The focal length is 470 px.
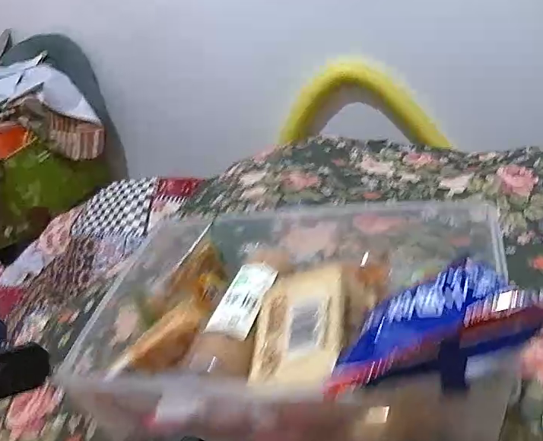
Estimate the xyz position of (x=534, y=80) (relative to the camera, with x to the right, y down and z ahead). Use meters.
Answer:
(0.729, -0.449, 1.188)

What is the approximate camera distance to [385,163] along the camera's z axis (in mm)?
681

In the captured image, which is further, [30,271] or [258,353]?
[30,271]

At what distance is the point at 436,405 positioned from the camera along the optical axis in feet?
0.598

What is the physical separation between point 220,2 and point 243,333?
137.5 centimetres

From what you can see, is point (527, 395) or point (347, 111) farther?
point (347, 111)

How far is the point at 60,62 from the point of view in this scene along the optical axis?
153.9 cm

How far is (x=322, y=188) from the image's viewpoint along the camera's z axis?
57.5 centimetres

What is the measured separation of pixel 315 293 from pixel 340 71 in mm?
1236

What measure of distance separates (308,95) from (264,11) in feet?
1.016

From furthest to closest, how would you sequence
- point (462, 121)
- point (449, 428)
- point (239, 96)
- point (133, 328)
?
point (239, 96) > point (462, 121) > point (133, 328) > point (449, 428)

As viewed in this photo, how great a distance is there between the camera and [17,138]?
1.436m

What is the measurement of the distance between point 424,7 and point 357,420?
1.284m

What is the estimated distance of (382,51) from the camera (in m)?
1.314

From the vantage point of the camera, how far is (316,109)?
1.471 m

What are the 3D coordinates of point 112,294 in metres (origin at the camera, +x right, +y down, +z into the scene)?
(-0.111, 0.046, 0.311)

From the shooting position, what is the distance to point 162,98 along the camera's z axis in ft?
5.344

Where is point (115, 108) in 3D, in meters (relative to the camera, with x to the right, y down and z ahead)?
(-0.600, -0.444, 1.705)

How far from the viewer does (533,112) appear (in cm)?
123.7

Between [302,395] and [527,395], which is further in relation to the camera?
[527,395]

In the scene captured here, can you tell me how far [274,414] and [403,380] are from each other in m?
0.080

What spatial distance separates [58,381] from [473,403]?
0.765 feet

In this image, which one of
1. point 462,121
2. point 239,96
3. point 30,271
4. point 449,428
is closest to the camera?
point 449,428
